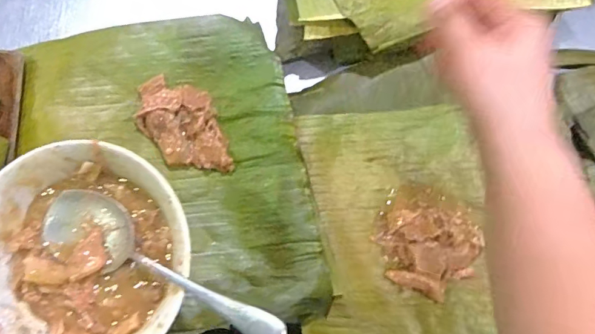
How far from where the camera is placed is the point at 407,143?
1.729 ft

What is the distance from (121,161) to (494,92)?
10.17 inches

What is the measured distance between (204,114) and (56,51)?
185 mm

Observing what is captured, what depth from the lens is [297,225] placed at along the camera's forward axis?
468 mm

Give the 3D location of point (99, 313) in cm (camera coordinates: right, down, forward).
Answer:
(-15.3, 11.4, 32.5)

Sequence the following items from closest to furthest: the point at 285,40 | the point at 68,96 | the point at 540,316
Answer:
1. the point at 540,316
2. the point at 68,96
3. the point at 285,40

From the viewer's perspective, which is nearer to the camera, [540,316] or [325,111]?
[540,316]

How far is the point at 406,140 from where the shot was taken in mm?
527

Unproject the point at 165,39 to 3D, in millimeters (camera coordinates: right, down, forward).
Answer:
(-151, -146, 483)

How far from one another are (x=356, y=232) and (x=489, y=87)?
22.6 centimetres

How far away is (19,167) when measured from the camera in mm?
311

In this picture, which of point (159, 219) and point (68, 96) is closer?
point (159, 219)

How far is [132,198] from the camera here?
1.111 feet

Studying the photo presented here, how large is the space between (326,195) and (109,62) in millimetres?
283

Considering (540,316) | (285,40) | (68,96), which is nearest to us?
(540,316)

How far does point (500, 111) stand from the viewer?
12.20 inches

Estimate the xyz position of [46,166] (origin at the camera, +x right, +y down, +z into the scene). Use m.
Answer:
(-0.198, 0.000, 0.323)

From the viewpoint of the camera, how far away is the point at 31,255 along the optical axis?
0.323m

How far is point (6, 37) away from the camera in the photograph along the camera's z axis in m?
0.473

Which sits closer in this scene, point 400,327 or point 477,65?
point 477,65

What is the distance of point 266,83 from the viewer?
19.61 inches

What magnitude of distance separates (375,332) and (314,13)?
0.331 meters

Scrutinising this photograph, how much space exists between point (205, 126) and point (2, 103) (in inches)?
9.21
